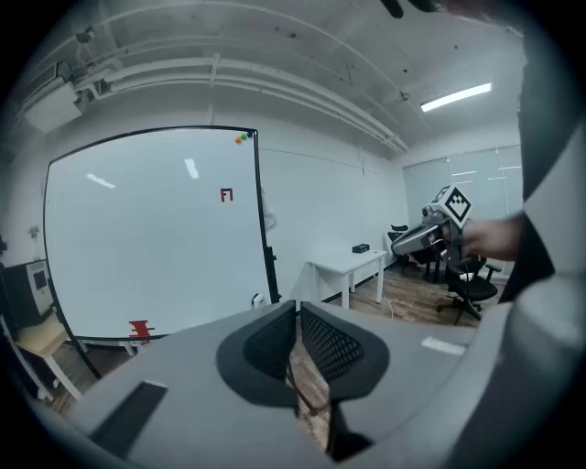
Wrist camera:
Depth of the point at column 298, row 230 from the viewer in feet? Roughly is fine. Spell it out.
six feet
Is the point at column 247, row 303 farther from the camera than the point at column 304, row 127?
no
How far into the scene is the point at column 302, row 221, counting from the camera in feet? Roughly is fine. Spell it out.
six feet
Who's closer to the camera, the point at column 278, row 152 or the point at column 351, row 158?
the point at column 278, row 152
Check: the point at column 407, row 321 nearer than 3 feet to camera?
no
